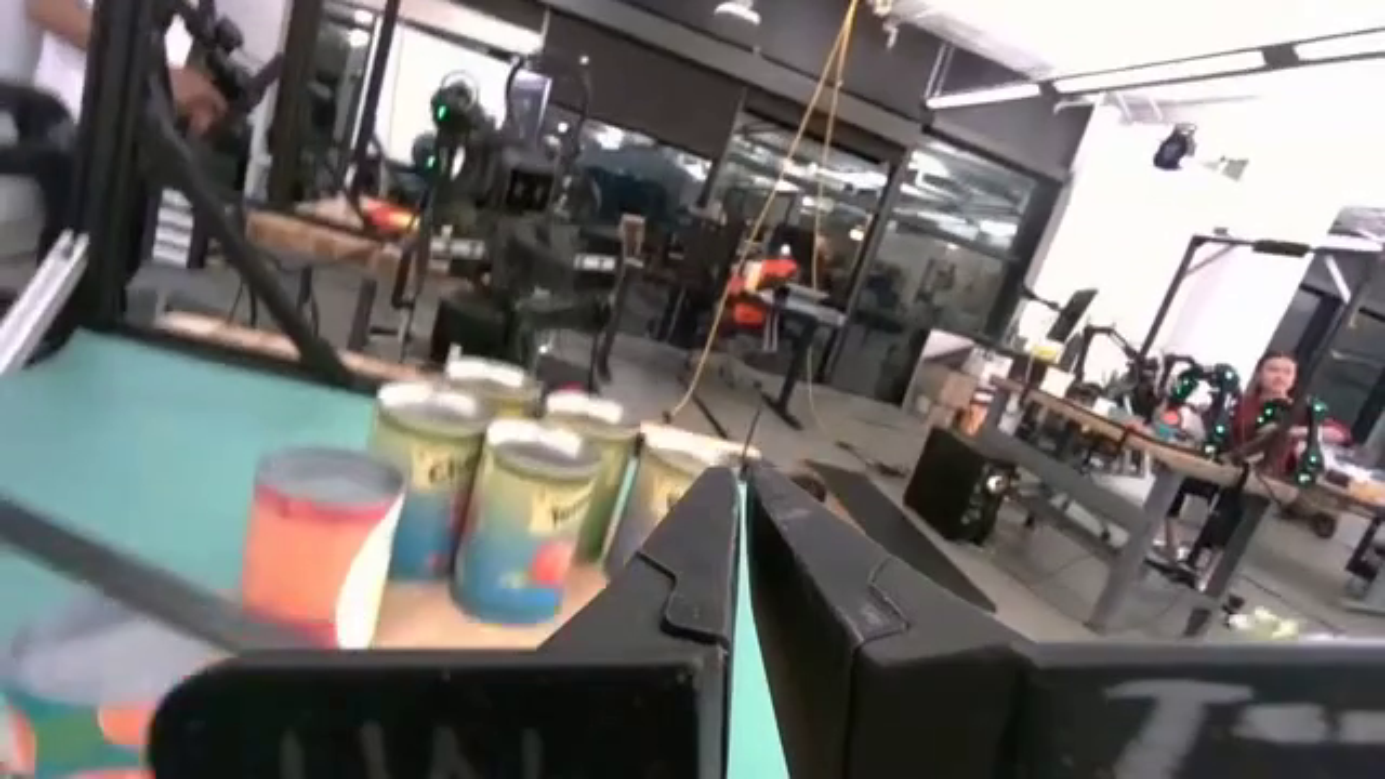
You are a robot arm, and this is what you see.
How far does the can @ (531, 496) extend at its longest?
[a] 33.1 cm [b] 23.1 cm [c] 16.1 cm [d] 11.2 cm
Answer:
[d] 11.2 cm
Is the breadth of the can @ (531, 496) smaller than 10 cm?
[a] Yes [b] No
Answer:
[a] Yes
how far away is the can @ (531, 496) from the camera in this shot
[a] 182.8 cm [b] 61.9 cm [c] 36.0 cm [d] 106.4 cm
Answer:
[c] 36.0 cm
